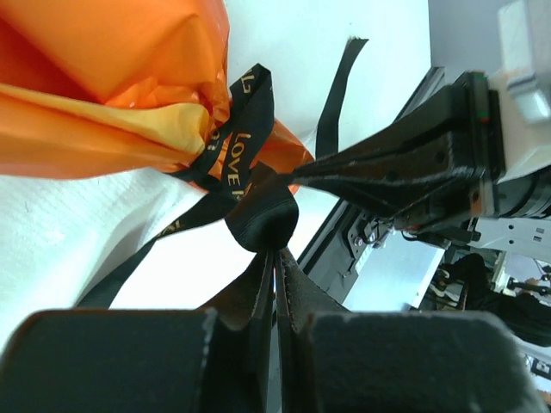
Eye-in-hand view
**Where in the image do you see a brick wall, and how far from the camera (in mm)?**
Brick wall not visible.

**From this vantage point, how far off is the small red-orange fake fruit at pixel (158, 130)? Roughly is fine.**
Not found.

